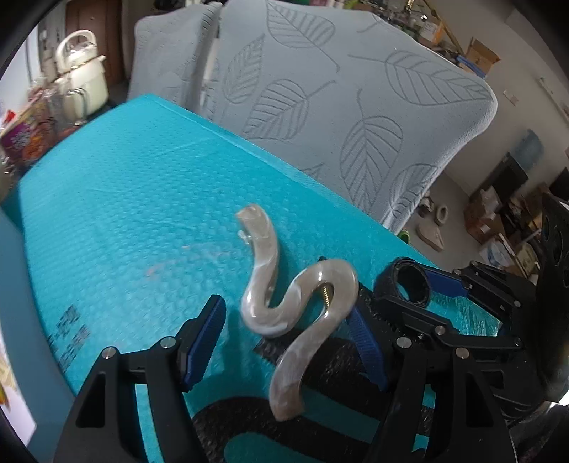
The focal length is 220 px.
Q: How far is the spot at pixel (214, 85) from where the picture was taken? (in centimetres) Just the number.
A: 29.4
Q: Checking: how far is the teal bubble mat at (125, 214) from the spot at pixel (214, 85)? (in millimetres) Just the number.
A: 286
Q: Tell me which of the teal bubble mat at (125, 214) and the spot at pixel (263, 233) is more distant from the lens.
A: teal bubble mat at (125, 214)
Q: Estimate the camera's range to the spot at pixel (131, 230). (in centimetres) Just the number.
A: 14.3
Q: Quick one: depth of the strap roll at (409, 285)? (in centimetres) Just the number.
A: 14.4
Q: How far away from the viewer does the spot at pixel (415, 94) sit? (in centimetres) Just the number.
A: 19.7
